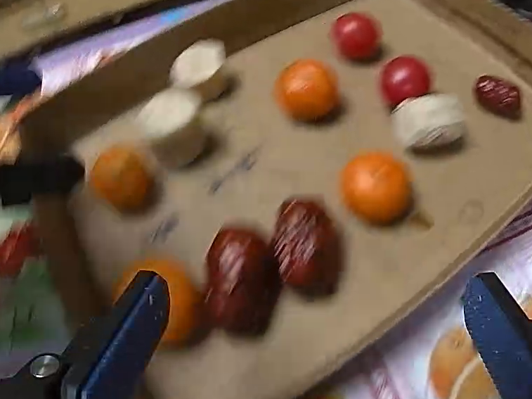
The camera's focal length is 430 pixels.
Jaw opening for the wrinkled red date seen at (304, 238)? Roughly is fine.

approximately 30 mm

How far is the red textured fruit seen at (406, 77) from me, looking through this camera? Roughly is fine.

approximately 235 mm

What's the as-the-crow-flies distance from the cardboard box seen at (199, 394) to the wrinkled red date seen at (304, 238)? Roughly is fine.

approximately 83 mm

